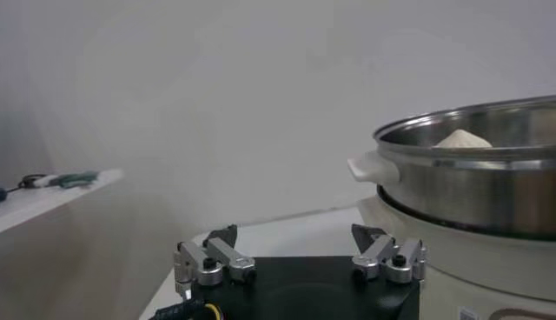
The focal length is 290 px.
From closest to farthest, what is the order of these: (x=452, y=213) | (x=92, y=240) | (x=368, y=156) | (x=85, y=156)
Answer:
1. (x=452, y=213)
2. (x=368, y=156)
3. (x=85, y=156)
4. (x=92, y=240)

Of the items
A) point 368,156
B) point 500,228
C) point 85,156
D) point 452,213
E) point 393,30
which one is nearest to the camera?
point 500,228

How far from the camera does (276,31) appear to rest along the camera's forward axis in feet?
2.04

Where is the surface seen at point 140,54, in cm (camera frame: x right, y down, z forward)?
(-31.5, -24.2, 63.5)

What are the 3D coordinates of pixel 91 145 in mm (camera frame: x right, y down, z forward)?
(-455, -41, 681)

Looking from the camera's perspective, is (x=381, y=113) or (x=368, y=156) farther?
(x=381, y=113)

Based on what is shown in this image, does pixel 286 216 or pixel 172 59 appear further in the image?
pixel 286 216

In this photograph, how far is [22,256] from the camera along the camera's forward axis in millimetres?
749

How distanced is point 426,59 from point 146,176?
71.0cm

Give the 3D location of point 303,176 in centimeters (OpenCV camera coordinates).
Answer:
(5.5, 3.2, 69.4)

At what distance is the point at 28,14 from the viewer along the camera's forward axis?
620 millimetres

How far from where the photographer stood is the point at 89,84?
65.0 cm

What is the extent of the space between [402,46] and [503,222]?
1.674 ft

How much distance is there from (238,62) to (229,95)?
0.07 metres

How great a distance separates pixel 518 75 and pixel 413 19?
27.7cm

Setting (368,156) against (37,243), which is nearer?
(368,156)

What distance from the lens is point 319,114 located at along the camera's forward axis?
2.163 feet

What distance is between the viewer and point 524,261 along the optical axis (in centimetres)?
22.3

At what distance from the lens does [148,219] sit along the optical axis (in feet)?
2.38

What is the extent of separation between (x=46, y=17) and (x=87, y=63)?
0.12 metres

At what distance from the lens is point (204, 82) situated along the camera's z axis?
64.6 centimetres

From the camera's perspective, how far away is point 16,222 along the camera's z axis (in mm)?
360

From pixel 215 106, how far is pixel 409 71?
44.7 centimetres
